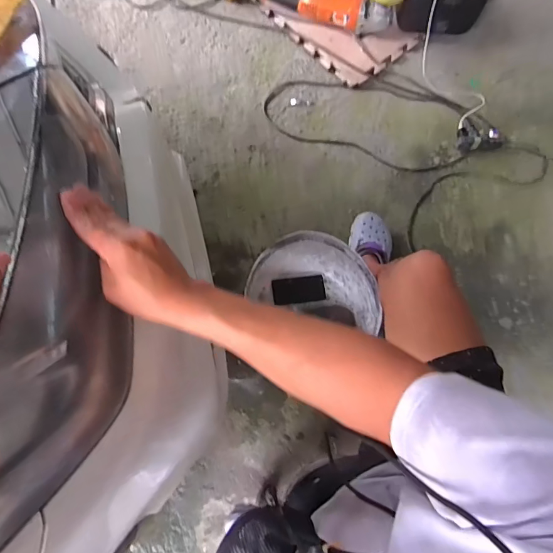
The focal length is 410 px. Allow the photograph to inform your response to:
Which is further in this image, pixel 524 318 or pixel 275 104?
pixel 275 104

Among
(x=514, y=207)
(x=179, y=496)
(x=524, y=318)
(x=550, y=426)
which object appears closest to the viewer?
(x=550, y=426)

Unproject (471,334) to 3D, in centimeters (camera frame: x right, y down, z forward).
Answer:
(29.7, 8.8, 61.7)

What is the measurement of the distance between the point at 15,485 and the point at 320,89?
54.54 inches

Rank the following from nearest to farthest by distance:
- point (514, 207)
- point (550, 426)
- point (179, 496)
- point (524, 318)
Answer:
point (550, 426) → point (179, 496) → point (524, 318) → point (514, 207)

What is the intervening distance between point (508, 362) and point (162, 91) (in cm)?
138.0

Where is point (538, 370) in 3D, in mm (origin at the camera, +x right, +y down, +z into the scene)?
(726, 259, 1123)

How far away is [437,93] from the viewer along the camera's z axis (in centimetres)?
143.6

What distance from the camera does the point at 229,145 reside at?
1326 millimetres

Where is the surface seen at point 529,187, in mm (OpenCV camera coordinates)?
(813, -285, 1304)

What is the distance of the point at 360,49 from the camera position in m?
1.358

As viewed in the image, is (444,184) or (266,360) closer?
(266,360)

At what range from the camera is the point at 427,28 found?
4.268 feet

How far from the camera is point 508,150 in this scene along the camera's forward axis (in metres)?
1.307

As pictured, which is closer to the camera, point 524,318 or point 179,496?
point 179,496

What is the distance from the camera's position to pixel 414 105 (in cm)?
135.1

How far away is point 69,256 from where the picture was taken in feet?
1.543

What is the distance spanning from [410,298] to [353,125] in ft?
2.931

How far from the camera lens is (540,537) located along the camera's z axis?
0.769 ft

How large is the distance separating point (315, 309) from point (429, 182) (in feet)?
2.020

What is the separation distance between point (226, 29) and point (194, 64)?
192 millimetres

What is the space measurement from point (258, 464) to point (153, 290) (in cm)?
79.2

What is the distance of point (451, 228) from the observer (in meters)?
1.243
